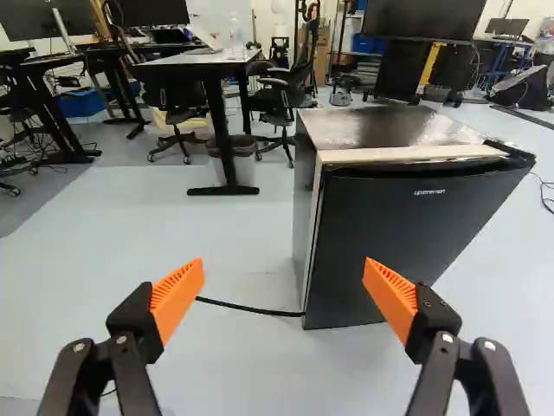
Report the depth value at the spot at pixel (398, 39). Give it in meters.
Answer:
3.002m.
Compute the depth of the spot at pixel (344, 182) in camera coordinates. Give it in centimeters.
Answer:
41.5cm.
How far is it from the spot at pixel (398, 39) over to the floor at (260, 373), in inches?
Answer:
168.0in.
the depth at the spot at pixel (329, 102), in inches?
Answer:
141.4in.
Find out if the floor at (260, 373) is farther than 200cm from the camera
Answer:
No.
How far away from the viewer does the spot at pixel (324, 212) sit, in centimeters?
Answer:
46.8cm.
